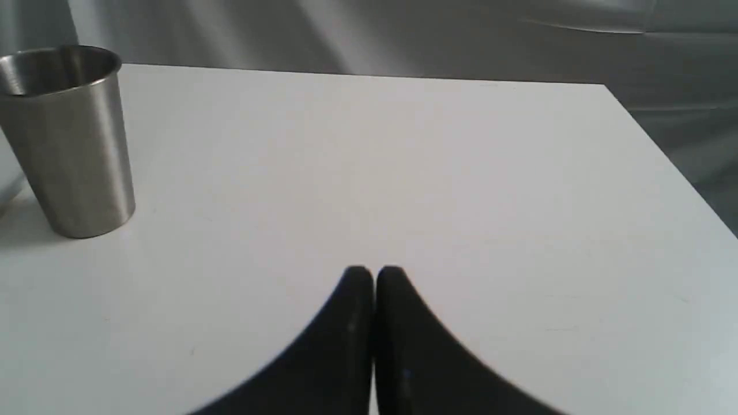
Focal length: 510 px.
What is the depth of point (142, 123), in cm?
53.5
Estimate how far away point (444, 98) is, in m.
0.662
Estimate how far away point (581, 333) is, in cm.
34.7
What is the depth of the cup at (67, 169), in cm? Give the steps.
Real size ≈ 14.1 cm
Endpoints: (56, 47), (74, 238)
Size in pixels = √((74 − 56)² + (238 − 47)²) = 192 px
Depth = focal length × real size / size in pixels = 510 × 14.1 / 192 = 37.5 cm
